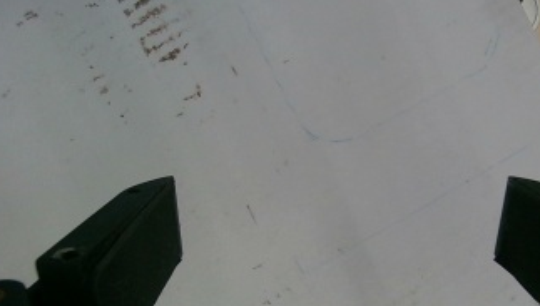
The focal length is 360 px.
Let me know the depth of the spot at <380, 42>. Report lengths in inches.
10.8

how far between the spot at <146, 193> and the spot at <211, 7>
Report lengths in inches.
8.9

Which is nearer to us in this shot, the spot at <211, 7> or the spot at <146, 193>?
spot at <146, 193>

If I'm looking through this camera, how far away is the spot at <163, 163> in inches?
10.8

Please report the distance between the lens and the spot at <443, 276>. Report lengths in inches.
10.3

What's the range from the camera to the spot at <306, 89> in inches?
10.8

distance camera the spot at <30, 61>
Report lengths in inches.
11.0

